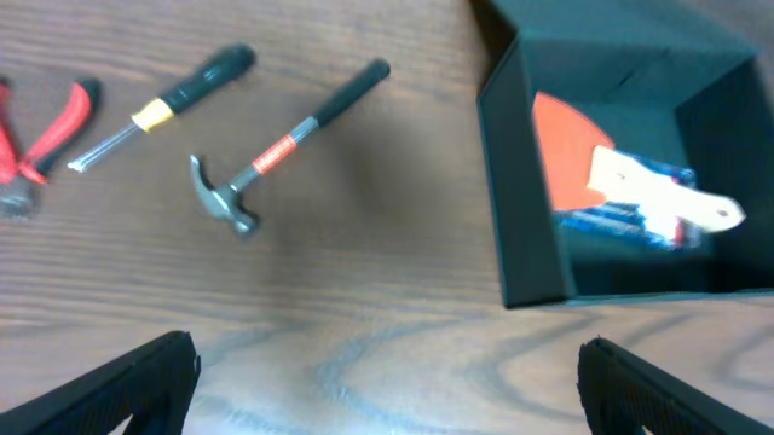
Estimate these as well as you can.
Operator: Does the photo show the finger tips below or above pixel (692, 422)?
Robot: Above
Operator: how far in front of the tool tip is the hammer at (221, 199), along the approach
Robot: Approx. 17.5 cm
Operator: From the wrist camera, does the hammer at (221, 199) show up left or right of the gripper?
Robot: Left
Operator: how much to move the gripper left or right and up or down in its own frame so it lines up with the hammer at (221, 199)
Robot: Left: 11.4 cm / down: 3.4 cm
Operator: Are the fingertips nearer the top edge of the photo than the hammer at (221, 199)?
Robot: No
